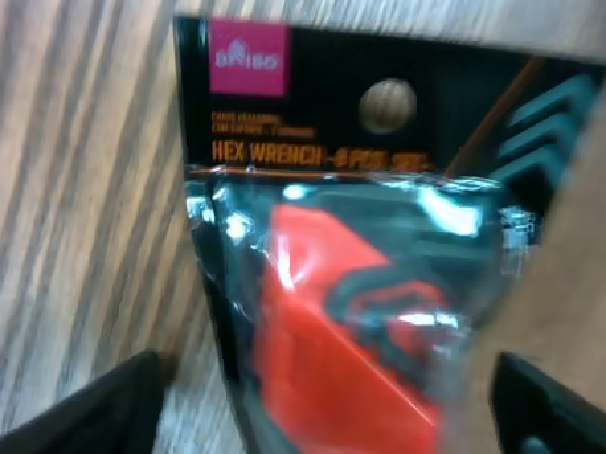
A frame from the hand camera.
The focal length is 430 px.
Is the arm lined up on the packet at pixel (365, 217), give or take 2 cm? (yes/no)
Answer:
No
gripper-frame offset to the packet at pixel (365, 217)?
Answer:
Right by 0.8 cm / up by 3.3 cm / forward by 1.0 cm
